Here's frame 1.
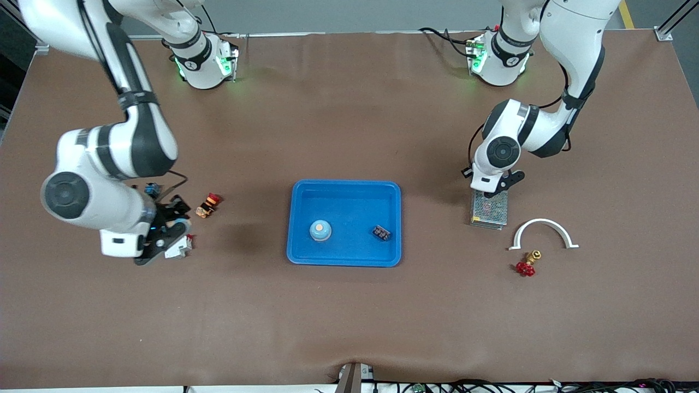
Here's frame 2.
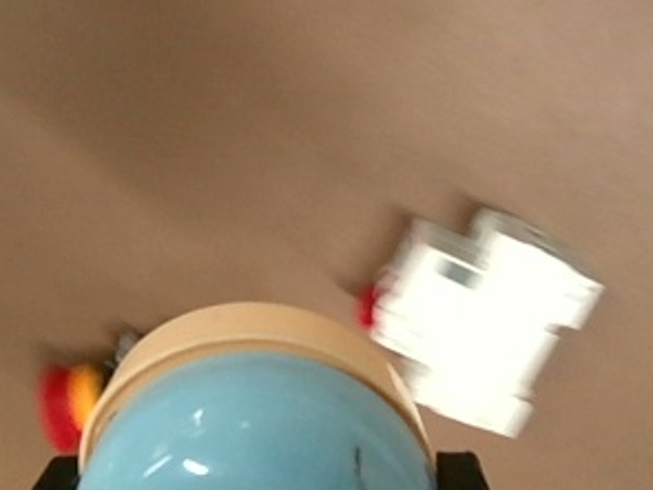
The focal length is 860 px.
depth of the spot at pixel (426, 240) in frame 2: 33.2 centimetres
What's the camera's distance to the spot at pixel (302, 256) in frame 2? 36.3 centimetres
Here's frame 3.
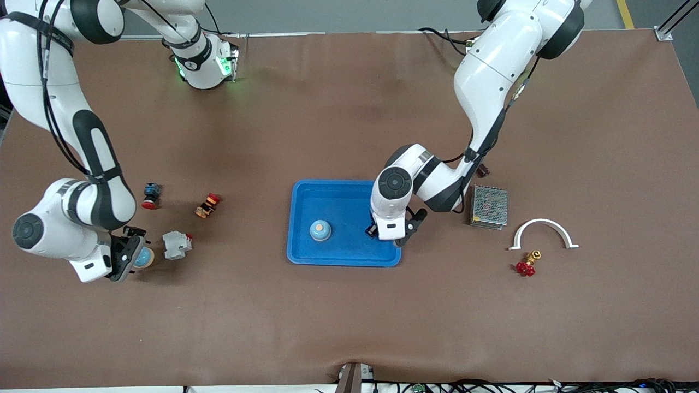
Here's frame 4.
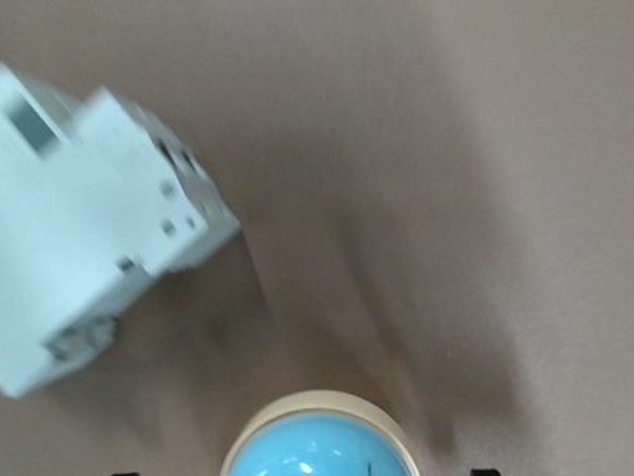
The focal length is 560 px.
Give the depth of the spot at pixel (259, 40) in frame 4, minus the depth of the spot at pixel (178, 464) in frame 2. 5.2 centimetres
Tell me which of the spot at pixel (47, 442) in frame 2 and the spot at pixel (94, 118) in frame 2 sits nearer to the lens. The spot at pixel (94, 118) in frame 2
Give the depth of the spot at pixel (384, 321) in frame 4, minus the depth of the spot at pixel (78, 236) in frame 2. -19.5 centimetres
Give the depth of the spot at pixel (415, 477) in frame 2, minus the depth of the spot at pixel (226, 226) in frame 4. -3.2 centimetres
